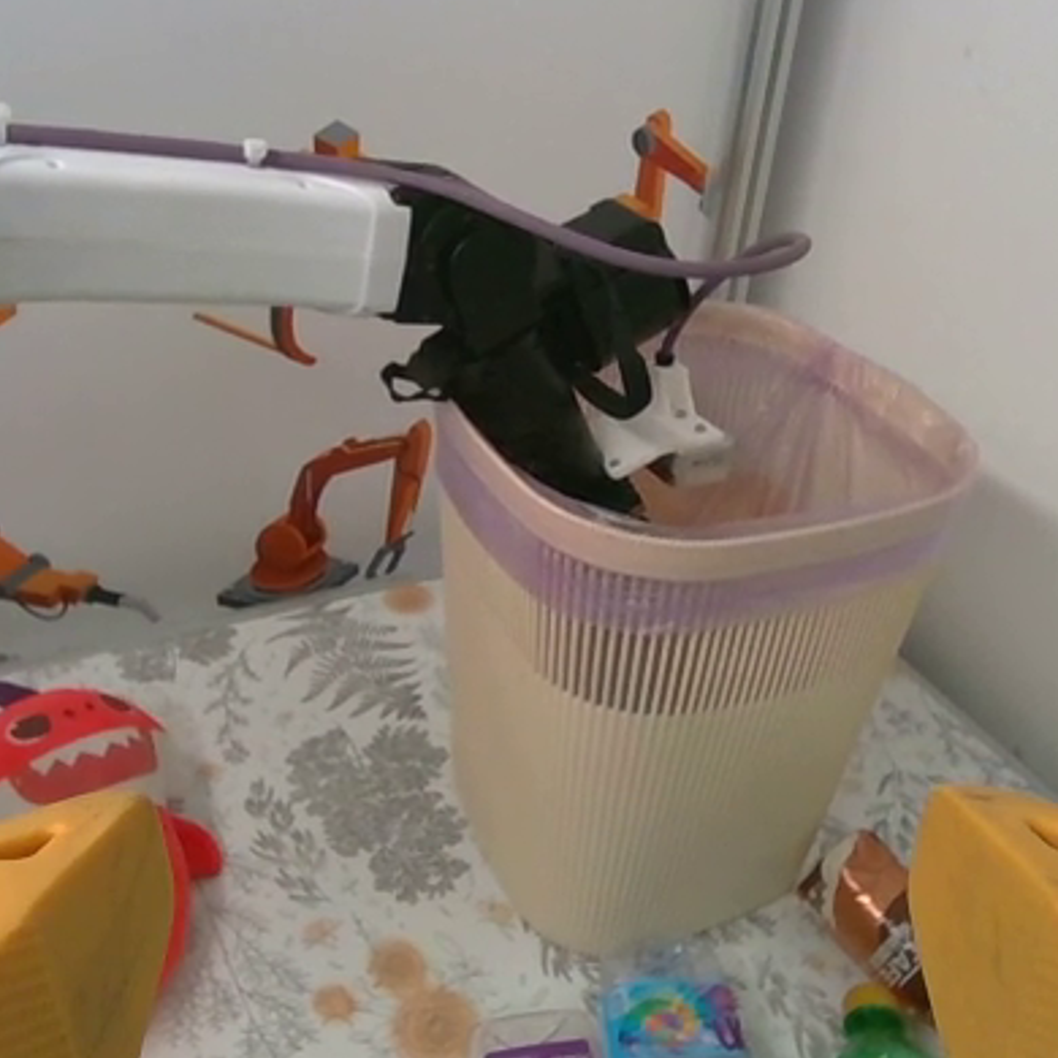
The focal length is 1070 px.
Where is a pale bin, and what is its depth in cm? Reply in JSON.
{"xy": [668, 679], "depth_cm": 48.4}
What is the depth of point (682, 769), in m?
0.518
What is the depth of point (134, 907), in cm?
8.7
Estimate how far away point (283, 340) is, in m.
0.818
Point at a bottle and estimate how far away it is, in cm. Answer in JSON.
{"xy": [674, 1032], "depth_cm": 51.5}
